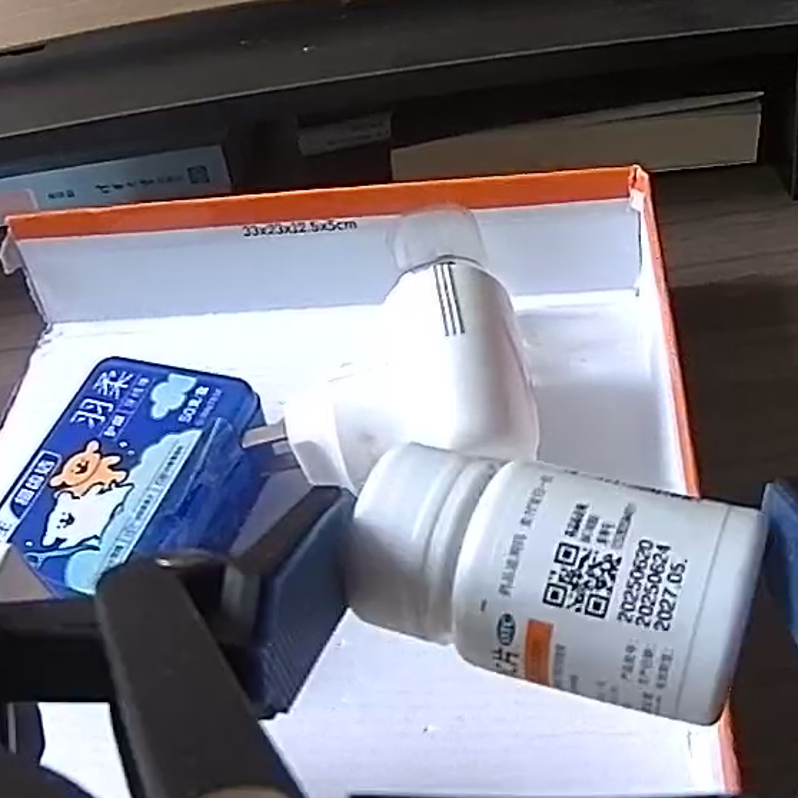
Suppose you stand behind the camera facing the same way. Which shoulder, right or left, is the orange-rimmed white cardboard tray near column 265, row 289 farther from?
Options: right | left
right
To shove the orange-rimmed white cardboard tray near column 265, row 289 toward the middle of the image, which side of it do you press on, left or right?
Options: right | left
left
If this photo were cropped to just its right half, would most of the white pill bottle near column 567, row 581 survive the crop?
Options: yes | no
yes
